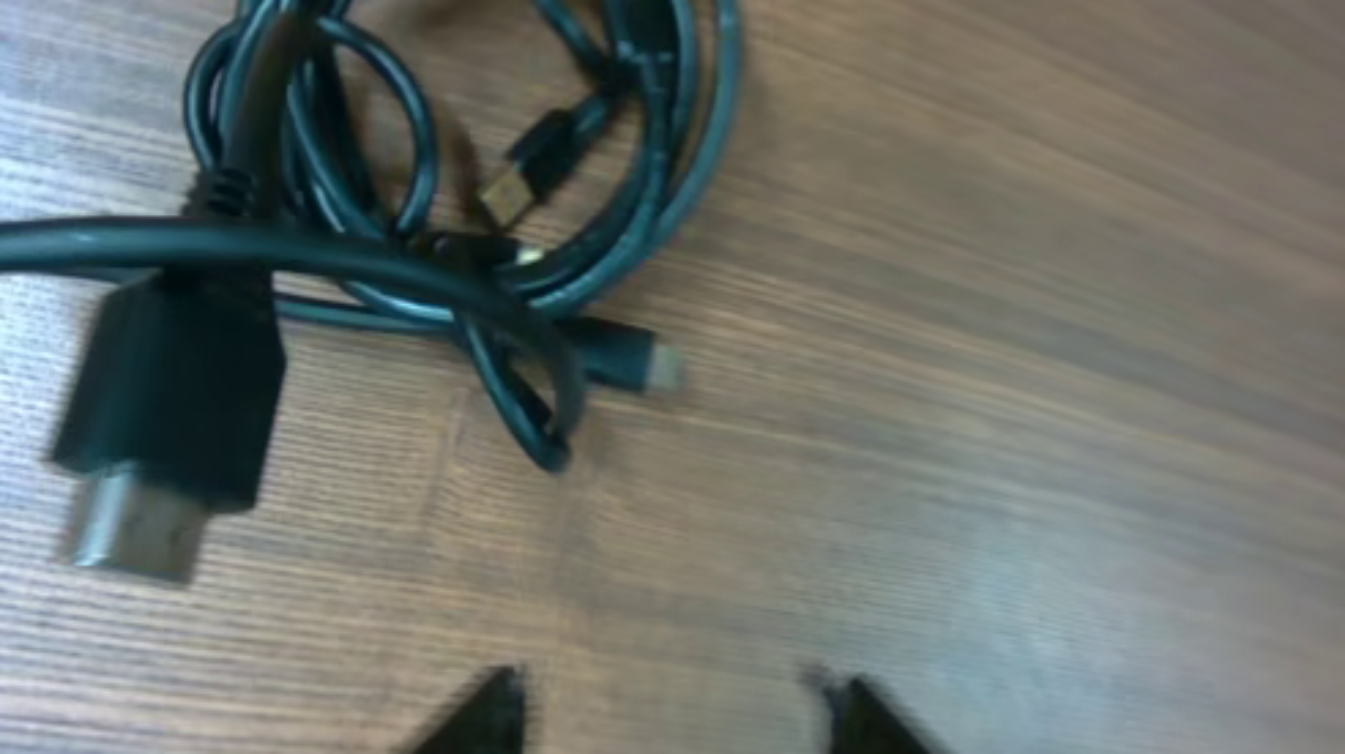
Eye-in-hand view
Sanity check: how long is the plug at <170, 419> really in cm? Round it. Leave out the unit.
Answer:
3
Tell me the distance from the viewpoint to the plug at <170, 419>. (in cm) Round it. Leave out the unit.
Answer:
9
